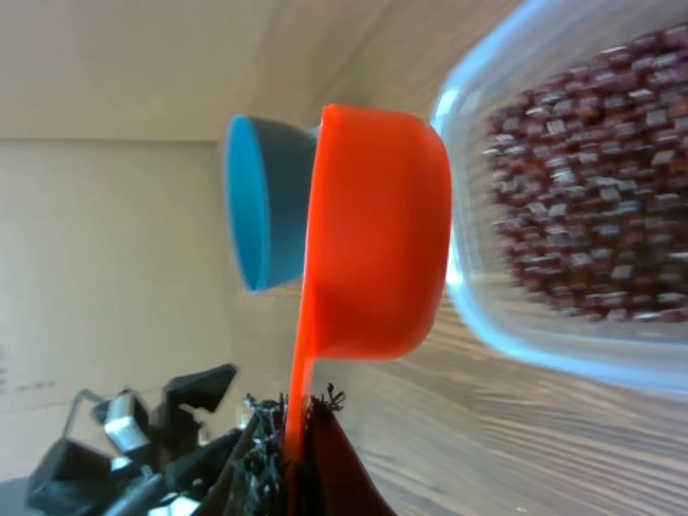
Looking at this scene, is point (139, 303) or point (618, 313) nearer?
point (618, 313)

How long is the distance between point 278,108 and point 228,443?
17.60 inches

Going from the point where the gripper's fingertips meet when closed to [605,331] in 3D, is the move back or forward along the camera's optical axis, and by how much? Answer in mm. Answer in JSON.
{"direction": "forward", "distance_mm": 76}

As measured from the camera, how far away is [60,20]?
1.936 feet

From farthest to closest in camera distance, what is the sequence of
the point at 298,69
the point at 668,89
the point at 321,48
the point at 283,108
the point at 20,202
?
the point at 20,202 > the point at 283,108 > the point at 298,69 > the point at 321,48 > the point at 668,89

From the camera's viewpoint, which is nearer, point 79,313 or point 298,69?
point 298,69

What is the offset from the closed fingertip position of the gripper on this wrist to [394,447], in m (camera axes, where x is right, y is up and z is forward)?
(0.053, -0.138, 0.332)

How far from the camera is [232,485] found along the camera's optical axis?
59 millimetres

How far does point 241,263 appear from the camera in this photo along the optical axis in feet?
1.591

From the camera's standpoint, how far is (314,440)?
0.074 metres

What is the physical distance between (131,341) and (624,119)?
1.132 meters

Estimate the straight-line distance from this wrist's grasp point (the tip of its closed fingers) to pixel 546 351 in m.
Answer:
0.099

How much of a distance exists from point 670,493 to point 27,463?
1221 millimetres

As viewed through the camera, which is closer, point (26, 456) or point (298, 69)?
point (298, 69)

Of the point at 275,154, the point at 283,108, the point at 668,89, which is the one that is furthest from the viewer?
the point at 283,108

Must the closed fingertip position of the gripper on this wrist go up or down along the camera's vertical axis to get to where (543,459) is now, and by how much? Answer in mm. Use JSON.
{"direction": "down", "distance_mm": 76}

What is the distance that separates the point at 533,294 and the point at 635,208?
53 mm

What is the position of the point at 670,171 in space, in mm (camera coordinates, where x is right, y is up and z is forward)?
(99, 27, 150)

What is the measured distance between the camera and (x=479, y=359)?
1.005ft

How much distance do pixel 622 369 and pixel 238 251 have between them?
0.409 metres

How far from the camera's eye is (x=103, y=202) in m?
1.052

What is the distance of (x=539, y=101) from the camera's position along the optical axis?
194mm

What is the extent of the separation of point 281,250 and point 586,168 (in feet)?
0.811

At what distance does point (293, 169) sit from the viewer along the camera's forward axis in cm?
37.1

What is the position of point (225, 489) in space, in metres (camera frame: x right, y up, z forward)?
(-0.015, -0.030, 0.059)

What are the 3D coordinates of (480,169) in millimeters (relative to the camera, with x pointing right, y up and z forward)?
(58, 38, 205)

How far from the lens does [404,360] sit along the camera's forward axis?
1.295ft
